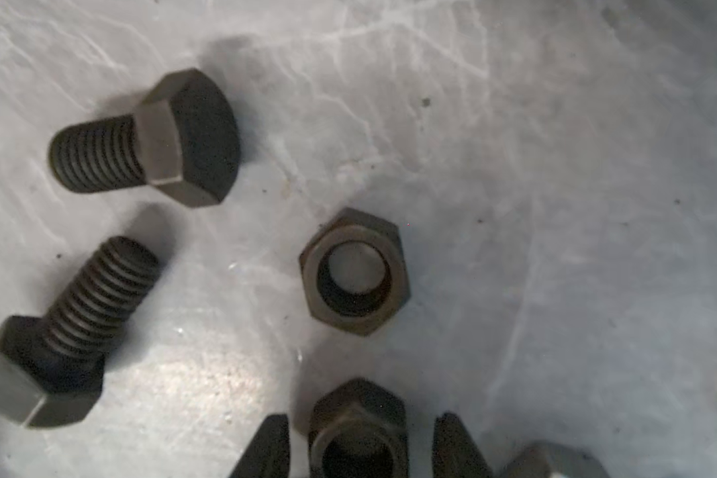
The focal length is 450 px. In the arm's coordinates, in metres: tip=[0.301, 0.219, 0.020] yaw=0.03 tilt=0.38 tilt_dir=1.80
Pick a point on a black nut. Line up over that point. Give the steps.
Black nut: at (359, 452)
Where the gripper would land: (356, 433)
Offset right in the image: about 0.001 m
Offset up in the image: about -0.005 m
Image right, in the arm's axes = (cos(yaw), sin(yaw)) = (cos(0.03), sin(0.03)) = (1.000, 0.030)
Image up, in the arm's axes = (-sin(yaw), cos(yaw)) = (-0.030, 1.000)
Move = offset right * image right + offset up * image up = 0.001 * (1.000, 0.030) + (-0.005) * (-0.030, 1.000) = (0.001, -0.005) m
Goal = tip + move = (0.301, 0.219) + (0.001, -0.005) = (0.302, 0.214) m
Distance to move = sqrt(0.001^2 + (-0.005)^2) = 0.005 m
Already lined up (within 0.02 m)? 0.005 < 0.02, so yes
